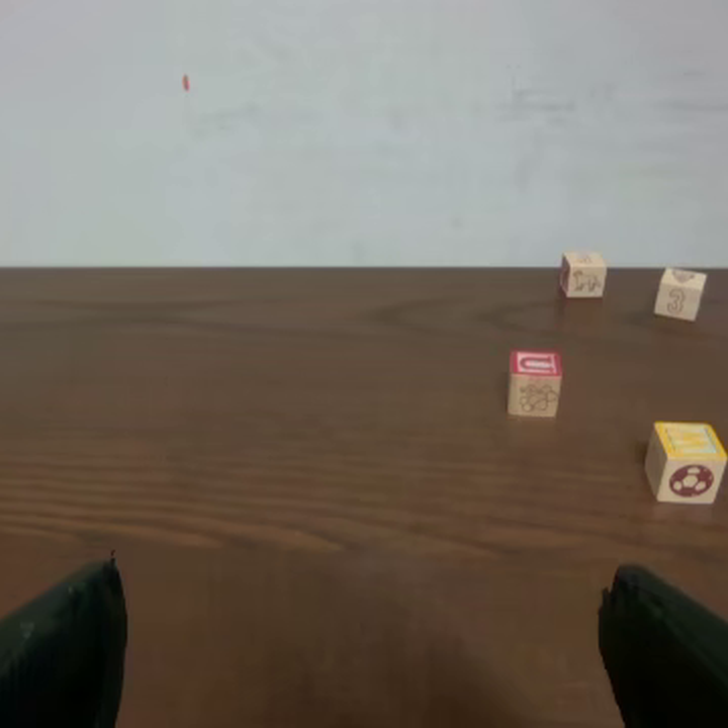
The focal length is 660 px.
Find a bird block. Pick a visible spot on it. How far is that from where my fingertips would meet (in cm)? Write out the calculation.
Where the fingertips would meet: pixel (360, 598), depth ≈ 9.5 cm
Bird block: pixel (686, 464), depth ≈ 32.4 cm
Ahead = object depth - fingertip depth = 32.4 - 9.5 = 22.9 cm
Right of the fingertips ≈ 15.9 cm
Down from the fingertips ≈ 1.5 cm
Straight-line distance = sqrt(ahead^2 + right^2 + down^2) = sqrt(22.9^2 + 15.9^2 + 1.5^2) = 27.9 cm
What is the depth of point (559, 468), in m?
0.361
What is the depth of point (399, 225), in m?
0.588
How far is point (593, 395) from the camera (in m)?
0.419
